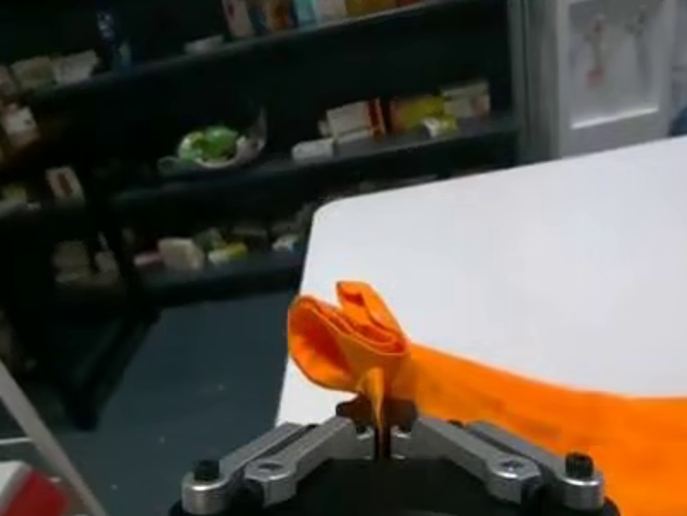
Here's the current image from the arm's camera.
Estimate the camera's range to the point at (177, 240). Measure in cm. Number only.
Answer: 200
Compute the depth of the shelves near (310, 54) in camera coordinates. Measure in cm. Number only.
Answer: 185
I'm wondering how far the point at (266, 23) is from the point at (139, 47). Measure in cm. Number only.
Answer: 45
